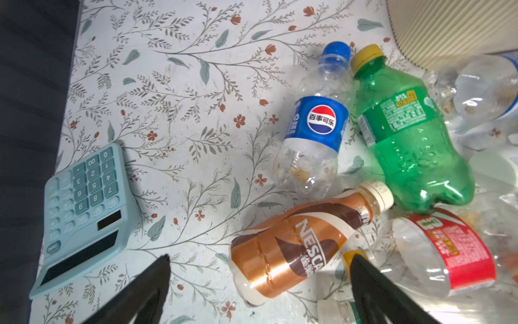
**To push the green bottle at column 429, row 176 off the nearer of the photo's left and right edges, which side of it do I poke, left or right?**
Left.

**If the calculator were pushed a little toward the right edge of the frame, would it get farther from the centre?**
No.

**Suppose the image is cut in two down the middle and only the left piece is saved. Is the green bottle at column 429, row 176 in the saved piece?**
No.

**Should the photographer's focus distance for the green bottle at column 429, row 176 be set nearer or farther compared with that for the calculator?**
Nearer.

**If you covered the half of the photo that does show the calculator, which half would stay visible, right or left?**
Right.

